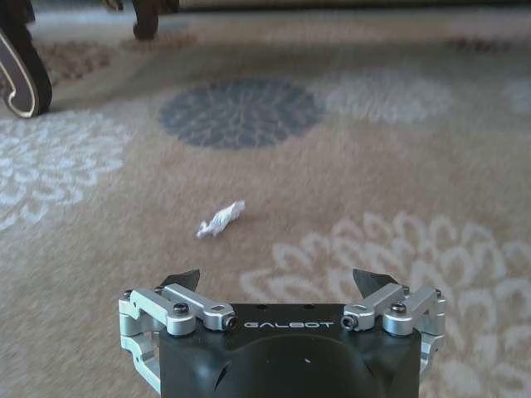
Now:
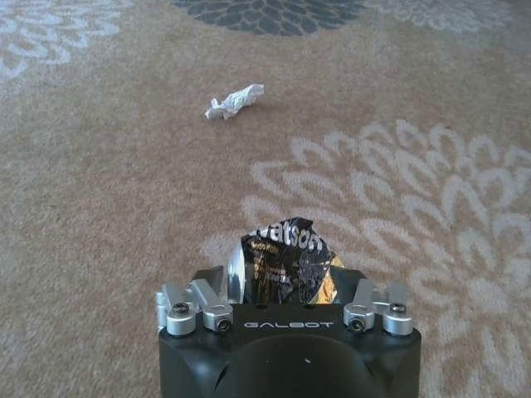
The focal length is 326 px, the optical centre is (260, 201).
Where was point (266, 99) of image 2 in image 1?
[249, 210]
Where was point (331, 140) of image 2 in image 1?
[307, 242]
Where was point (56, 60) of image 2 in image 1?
[70, 200]
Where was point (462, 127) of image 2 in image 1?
[422, 211]
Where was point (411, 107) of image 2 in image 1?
[374, 199]
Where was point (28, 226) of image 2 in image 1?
[51, 363]
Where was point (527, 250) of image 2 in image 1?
[492, 325]
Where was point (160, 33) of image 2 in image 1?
[156, 161]
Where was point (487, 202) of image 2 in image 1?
[451, 282]
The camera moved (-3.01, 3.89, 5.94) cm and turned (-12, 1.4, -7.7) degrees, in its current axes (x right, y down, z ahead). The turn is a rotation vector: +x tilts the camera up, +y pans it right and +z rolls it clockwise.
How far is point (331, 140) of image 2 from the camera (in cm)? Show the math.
In image 1: (307, 242)
Lens distortion: small
With the camera's turn undone = (307, 242) rotated by (12, -1.4, 7.7) degrees = (297, 179)
Shift in y = 179 - 140 = 39 px
Pixels from centre = 179 - 201 = -22 px
Depth = (focal length * move down - pixels from centre * move ahead) / shift = (326 * 3.89 - (-22) * 5.94) / 39 = (1268.14 - (-130.68)) / 39 = 1398.82 / 39 = 35.9 cm
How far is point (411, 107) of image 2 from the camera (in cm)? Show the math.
In image 1: (374, 199)
Lens distortion: small
With the camera's turn undone = (374, 199) rotated by (12, -1.4, 7.7) degrees = (371, 145)
Shift in x = 371 - 411 = -40 px
Pixels from centre = 371 - 260 = 111 px
Depth = (focal length * move right - pixels from centre * move ahead) / shift = (326 * (-3.01) - 111 * 5.94) / (-40) = (-981.26 - 659.34) / (-40) = -1640.6 / (-40) = 41.0 cm
